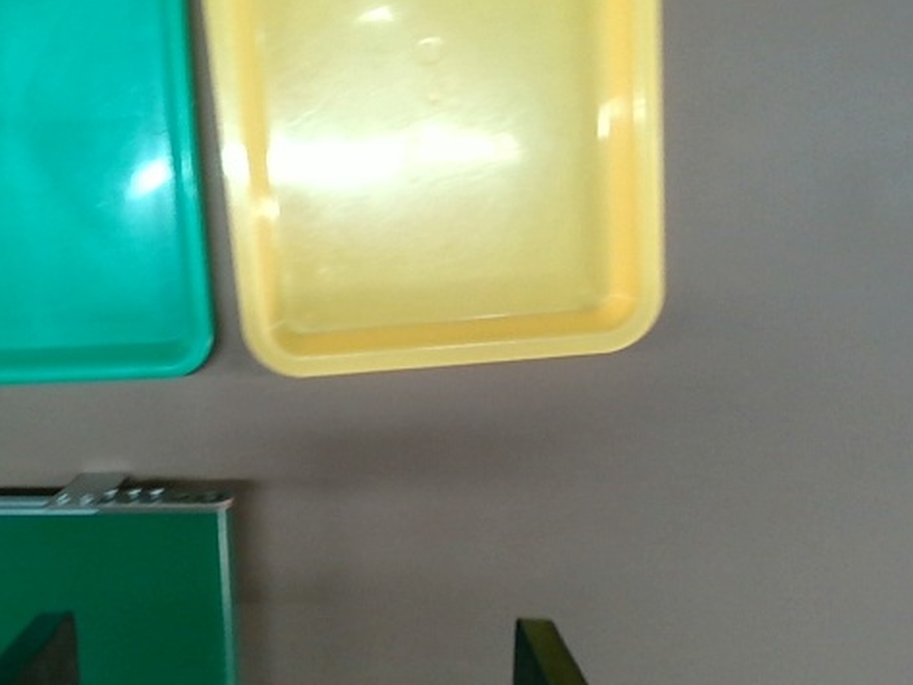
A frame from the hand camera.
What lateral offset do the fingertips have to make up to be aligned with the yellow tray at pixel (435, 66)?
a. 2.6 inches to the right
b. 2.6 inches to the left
a
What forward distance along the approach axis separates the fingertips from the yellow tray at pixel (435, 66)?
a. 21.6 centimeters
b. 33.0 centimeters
b
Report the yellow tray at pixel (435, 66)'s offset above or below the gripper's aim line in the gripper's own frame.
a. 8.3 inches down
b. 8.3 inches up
b
